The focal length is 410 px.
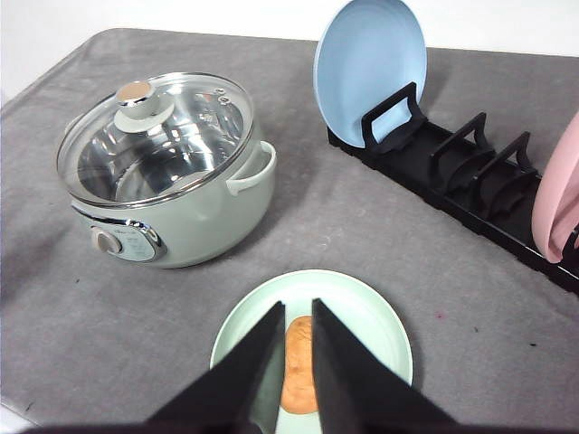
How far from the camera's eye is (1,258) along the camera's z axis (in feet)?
1.921

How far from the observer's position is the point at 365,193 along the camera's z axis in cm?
56.5

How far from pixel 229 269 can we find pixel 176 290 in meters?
0.069

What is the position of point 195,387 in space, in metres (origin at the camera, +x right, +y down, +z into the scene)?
(-0.019, 0.032, 0.077)

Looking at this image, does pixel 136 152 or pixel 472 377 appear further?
pixel 136 152

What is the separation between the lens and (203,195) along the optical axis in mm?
439

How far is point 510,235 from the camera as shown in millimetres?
465

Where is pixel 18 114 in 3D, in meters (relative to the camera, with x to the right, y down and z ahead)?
(-0.568, -0.207, 0.835)

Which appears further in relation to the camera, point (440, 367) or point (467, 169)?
point (467, 169)

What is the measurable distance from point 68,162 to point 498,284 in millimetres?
519

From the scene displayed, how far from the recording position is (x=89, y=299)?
20.38 inches

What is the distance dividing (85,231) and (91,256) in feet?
0.177

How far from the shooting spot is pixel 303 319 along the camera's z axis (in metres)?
0.411

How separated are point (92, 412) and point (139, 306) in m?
0.122

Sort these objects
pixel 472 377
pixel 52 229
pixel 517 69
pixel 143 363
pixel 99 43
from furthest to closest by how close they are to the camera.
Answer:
pixel 99 43 > pixel 517 69 > pixel 52 229 > pixel 143 363 > pixel 472 377

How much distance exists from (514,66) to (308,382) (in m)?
0.632

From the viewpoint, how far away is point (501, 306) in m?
0.437

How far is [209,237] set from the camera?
477mm

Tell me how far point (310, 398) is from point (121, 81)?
0.767 metres

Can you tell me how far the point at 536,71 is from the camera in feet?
2.225

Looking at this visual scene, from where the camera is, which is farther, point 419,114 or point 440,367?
point 419,114

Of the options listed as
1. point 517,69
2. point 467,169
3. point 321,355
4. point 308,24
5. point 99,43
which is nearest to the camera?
point 321,355

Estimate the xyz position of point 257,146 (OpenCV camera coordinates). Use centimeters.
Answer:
(-4.7, -8.2, 47.8)
